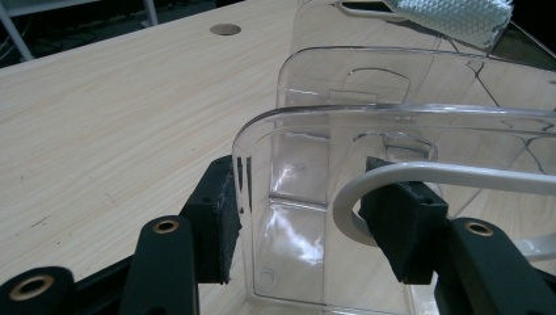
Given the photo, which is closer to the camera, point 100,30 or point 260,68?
point 260,68

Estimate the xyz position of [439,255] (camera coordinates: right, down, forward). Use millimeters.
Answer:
(41, 24, 71)

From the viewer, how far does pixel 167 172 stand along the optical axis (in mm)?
242

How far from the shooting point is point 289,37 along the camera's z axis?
449 millimetres

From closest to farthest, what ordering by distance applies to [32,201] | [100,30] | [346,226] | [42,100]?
[346,226] < [32,201] < [42,100] < [100,30]

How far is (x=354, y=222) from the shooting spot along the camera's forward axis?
0.302 feet

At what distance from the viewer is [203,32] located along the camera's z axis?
44.5 centimetres

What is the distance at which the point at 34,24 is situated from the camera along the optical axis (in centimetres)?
176.1

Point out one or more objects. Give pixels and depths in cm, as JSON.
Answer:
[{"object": "end wall", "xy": [282, 197], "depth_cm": 22.5}]

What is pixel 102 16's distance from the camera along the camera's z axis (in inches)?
81.22

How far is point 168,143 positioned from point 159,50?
0.198m

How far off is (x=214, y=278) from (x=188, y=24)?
0.479m

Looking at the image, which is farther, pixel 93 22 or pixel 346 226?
pixel 93 22

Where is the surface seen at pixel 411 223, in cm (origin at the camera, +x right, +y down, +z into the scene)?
(3.3, 1.6, 7.1)

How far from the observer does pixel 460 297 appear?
0.062 meters

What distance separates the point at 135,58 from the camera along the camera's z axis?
376 millimetres

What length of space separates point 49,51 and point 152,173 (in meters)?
2.014

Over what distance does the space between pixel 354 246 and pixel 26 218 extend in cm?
23.6
